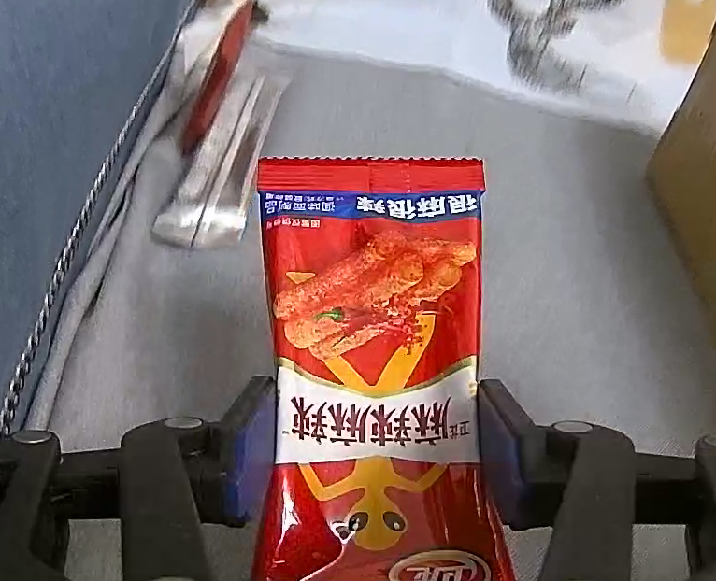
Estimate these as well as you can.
Along the camera's viewing axis, the spot at (687,110) is 38.2 centimeters out.
Comparing how far the spot at (5,77) and the spot at (160,517) are from the camera, the nearer is the spot at (160,517).
The distance separating the spot at (160,517) and the spot at (679,146) is roughly 39.8 centimeters.
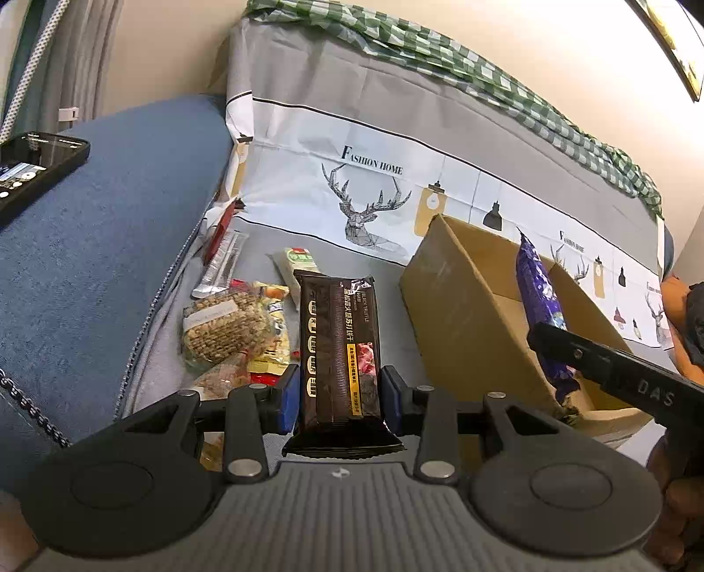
Along the camera's viewing axis, the spot at (221,155) is 42.6 centimeters out.
Comparing how far the spot at (494,220) and the spot at (600,416) are from the camera, the nearer is the spot at (600,416).
The distance separating the spot at (221,155) and the spot at (434,203) is roughly 44.1 centimeters.
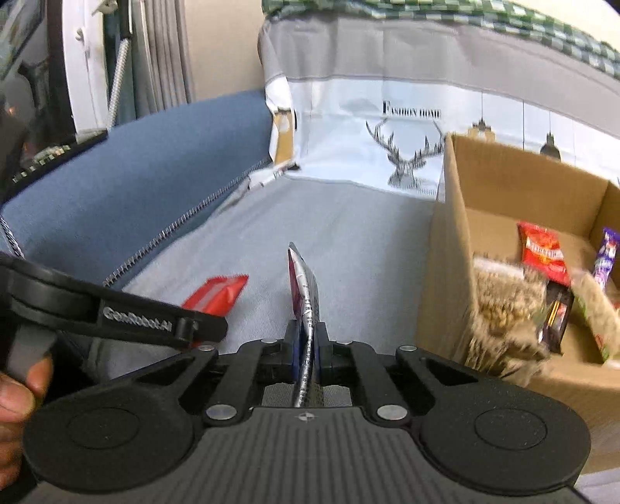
Along the camera's viewing axis, the spot at (155,189) is 29.4 centimeters out.
Comparing how far the spot at (461,239) and the spot at (224,98) are from the camera, the nearer is the spot at (461,239).
The distance separating the spot at (109,59) and the spot at (224,98) is roughly 50.7 centimeters.
